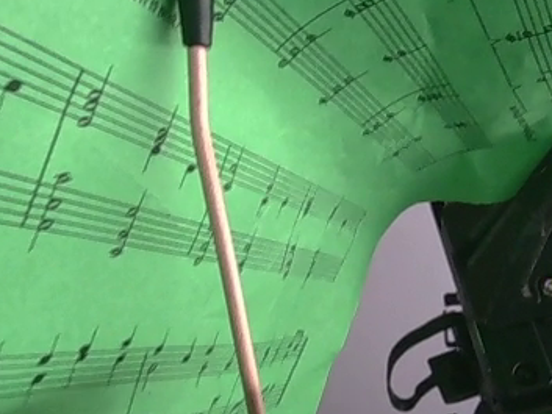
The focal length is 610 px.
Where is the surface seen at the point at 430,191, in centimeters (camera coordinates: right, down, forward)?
(4.5, -0.5, 17.9)

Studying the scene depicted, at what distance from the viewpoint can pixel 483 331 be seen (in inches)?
7.99

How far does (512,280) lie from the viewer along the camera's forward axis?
18.7 cm

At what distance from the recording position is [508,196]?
179mm

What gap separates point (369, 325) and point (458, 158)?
56.1 cm

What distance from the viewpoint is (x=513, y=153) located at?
0.535 feet

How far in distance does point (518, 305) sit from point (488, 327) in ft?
0.044

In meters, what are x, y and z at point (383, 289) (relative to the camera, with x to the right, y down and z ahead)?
(0.124, 0.095, 0.698)

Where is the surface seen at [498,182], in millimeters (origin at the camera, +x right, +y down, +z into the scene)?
(64, -7, 174)

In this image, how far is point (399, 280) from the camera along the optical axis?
0.694 meters

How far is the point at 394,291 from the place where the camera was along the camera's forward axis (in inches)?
27.38

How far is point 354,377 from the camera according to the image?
2.331 feet

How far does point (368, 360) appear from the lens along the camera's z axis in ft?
2.317

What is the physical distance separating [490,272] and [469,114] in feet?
0.220

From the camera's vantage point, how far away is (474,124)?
151 mm
